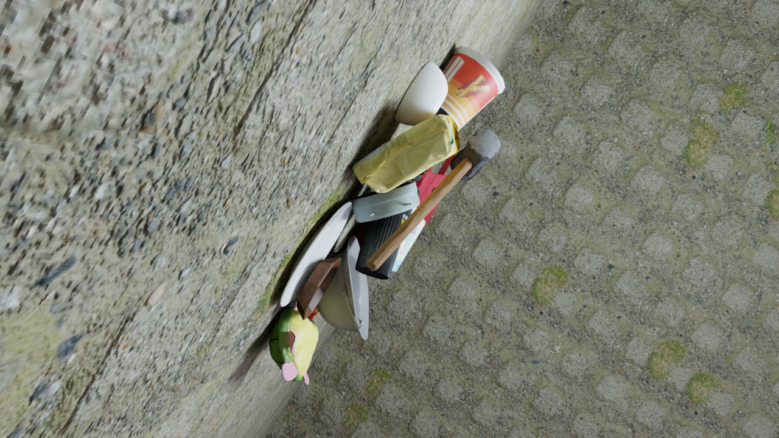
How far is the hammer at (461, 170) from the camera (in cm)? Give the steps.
Edges: (495, 133), (366, 264)
Physical size across the view ≈ 30.6 cm
Size in the image = √((495 - 366)² + (264 - 133)²) = 184 px
Focal length ≈ 560 px
Distance = focal length · physical size / size in the image = 560 · 30.6 / 184 = 93.1 cm
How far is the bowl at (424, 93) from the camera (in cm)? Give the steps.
Edges: (437, 65), (401, 123)
Physical size across the view ≈ 11.5 cm
Size in the image = √((437 - 401)² + (123 - 65)²) = 68 px
Distance = focal length · physical size / size in the image = 560 · 11.5 / 68 = 94.7 cm
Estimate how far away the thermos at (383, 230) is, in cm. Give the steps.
Edges: (419, 176), (358, 271)
Physical size across the view ≈ 22.8 cm
Size in the image = √((419 - 358)² + (271 - 176)²) = 113 px
Distance = focal length · physical size / size in the image = 560 · 22.8 / 113 = 113.0 cm
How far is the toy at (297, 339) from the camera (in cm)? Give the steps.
Edges: (299, 312), (284, 379)
Physical size across the view ≈ 13.4 cm
Size in the image = √((299 - 284)² + (379 - 312)²) = 69 px
Distance = focal length · physical size / size in the image = 560 · 13.4 / 69 = 108.8 cm
